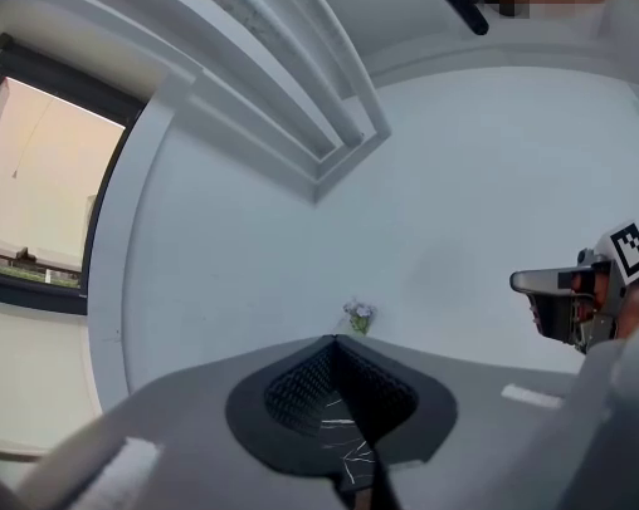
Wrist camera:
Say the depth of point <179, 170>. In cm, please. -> Roughly 58.0 cm
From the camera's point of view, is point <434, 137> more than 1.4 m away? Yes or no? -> No
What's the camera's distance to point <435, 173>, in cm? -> Roughly 83.8 cm
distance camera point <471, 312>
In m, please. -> Roughly 0.665 m
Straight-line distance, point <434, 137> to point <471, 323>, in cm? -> Roughly 100.7 cm
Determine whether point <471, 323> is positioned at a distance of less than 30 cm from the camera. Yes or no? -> No
